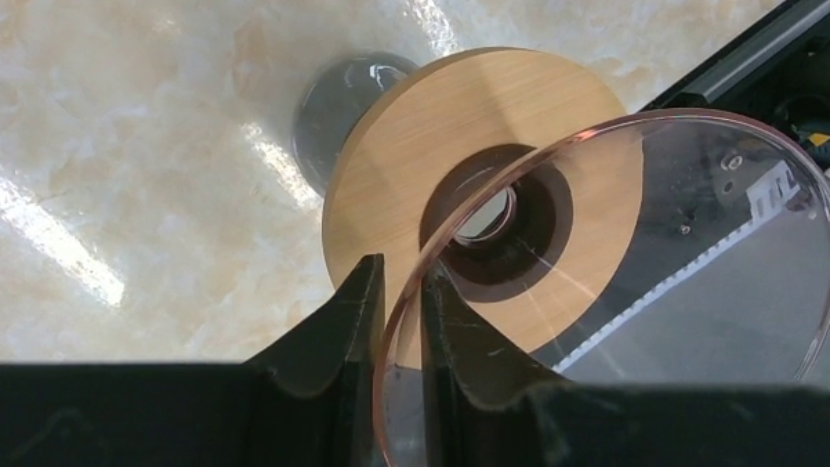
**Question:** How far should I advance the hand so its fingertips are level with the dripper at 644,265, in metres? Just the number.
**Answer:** 0.019

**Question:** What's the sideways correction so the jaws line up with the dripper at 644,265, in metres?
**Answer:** right by 0.082

